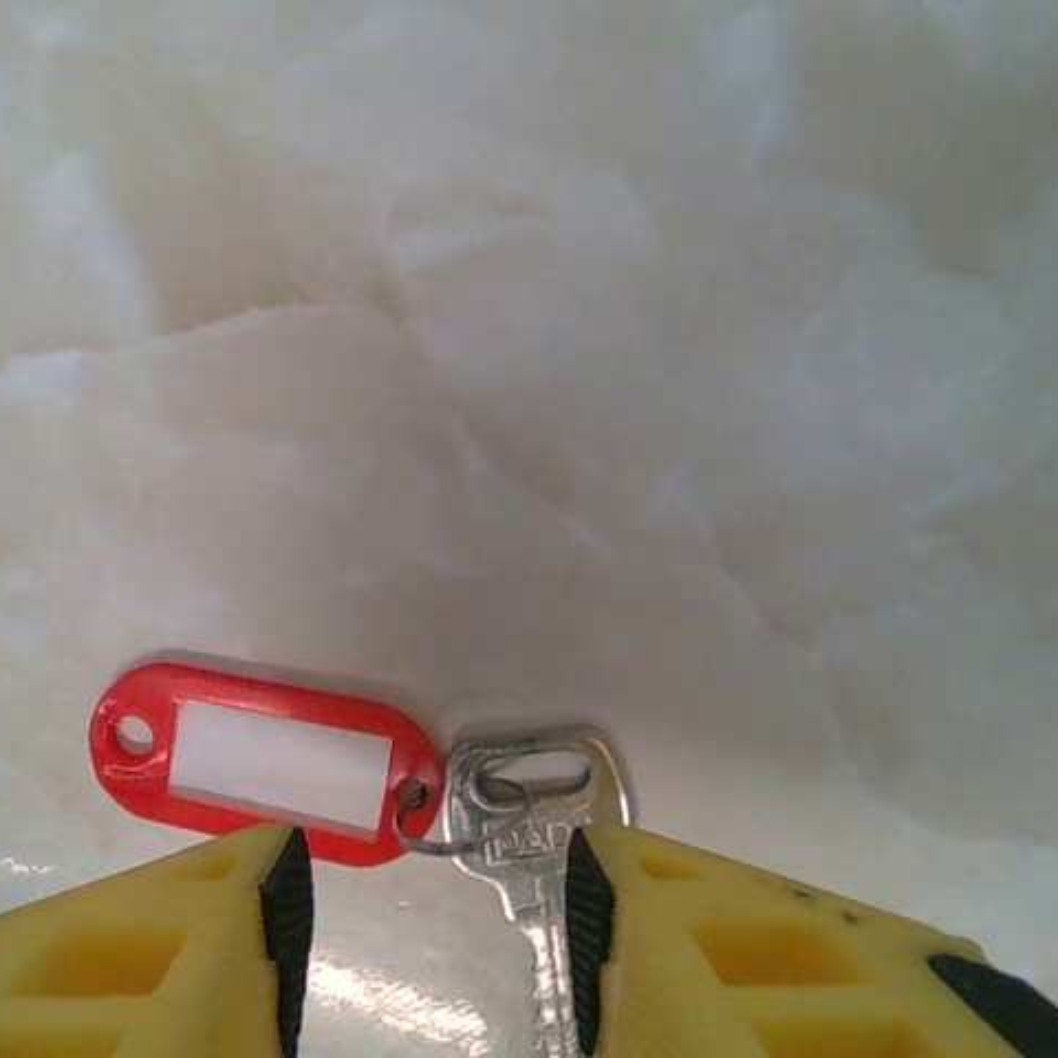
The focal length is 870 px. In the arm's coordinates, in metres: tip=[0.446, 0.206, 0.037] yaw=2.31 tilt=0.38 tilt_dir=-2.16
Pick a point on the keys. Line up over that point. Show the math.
Keys: at (536, 807)
Where the gripper would land: (456, 784)
Offset right in the image: about 0.011 m
Offset up in the image: about -0.003 m
Image right, in the arm's axes = (cos(yaw), sin(yaw)) = (cos(2.31), sin(2.31)) = (-0.674, 0.739)
Image up, in the arm's axes = (-sin(yaw), cos(yaw)) = (-0.739, -0.674)
Move = offset right * image right + offset up * image up = 0.011 * (-0.674, 0.739) + (-0.003) * (-0.739, -0.674) = (-0.005, 0.010) m
Target = tip + move = (0.446, 0.206) + (-0.005, 0.010) = (0.441, 0.216) m
Length of the move = sqrt((-0.005)^2 + 0.010^2) = 0.011 m
Lined up to begin with (within 0.02 m)? 0.011 < 0.02, so yes
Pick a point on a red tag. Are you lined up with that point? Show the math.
Red tag: at (258, 761)
Where the gripper would land: (456, 784)
Offset right in the image: about -0.028 m
Offset up in the image: about 0.002 m
Image right, in the arm's axes = (cos(yaw), sin(yaw)) = (cos(2.31), sin(2.31)) = (-0.674, 0.739)
Image up, in the arm's axes = (-sin(yaw), cos(yaw)) = (-0.739, -0.674)
Move = offset right * image right + offset up * image up = -0.028 * (-0.674, 0.739) + 0.002 * (-0.739, -0.674) = (0.017, -0.022) m
Target = tip + move = (0.446, 0.206) + (0.017, -0.022) = (0.463, 0.184) m
Length of the move = sqrt(0.017^2 + (-0.022)^2) = 0.028 m
Lined up (within 0.02 m)? 0.028 >= 0.02, so no
